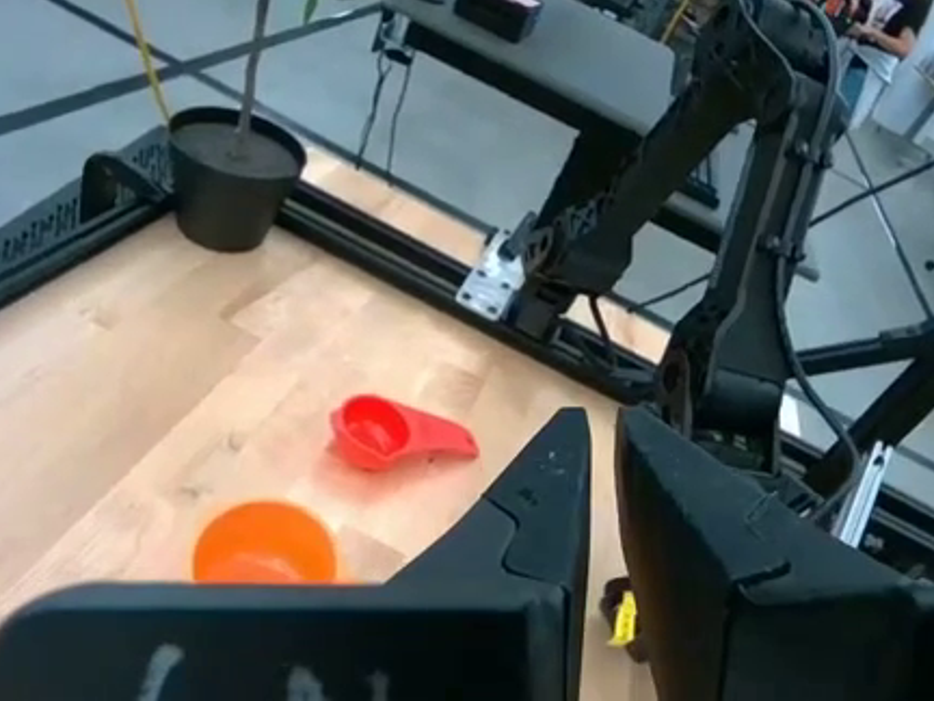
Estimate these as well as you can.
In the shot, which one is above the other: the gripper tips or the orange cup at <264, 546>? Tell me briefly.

The gripper tips appear above the orange cup at <264, 546> in the shot.

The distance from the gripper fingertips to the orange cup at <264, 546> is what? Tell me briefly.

Right now, the orange cup at <264, 546> is 39 cm from the gripper tips.

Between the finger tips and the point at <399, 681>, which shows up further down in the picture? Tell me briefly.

In the picture, the point at <399, 681> appears further down.

